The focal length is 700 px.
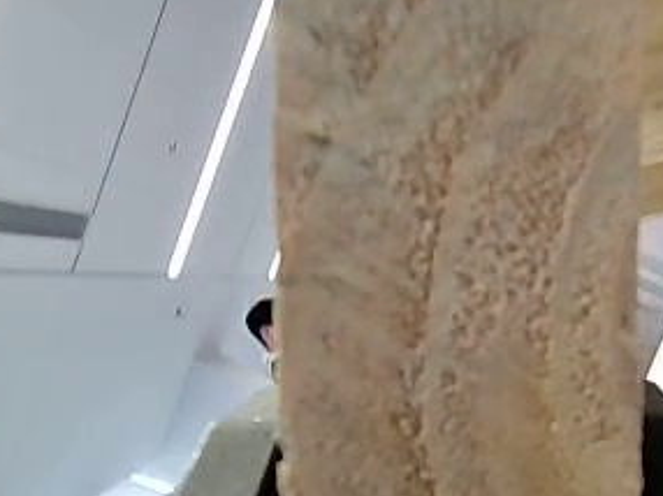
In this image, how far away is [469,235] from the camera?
6.1 centimetres

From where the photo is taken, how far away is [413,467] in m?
0.058

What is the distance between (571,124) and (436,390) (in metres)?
0.026

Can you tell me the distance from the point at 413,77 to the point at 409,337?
0.074 feet

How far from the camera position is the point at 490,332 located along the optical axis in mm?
59

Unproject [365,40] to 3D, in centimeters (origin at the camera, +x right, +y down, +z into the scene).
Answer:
(0.3, -1.8, 6.5)

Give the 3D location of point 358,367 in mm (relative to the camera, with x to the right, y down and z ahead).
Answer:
(2, 10, 60)

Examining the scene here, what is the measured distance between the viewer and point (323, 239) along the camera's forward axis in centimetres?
6.2

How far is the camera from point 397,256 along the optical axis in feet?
0.201

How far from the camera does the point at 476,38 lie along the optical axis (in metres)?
0.063

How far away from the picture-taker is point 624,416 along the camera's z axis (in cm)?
5.6

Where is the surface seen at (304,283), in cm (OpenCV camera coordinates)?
(-0.2, 0.3, 6.2)

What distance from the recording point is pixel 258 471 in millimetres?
67

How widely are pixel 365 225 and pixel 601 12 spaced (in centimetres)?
2.8

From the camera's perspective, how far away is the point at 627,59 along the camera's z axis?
0.200ft
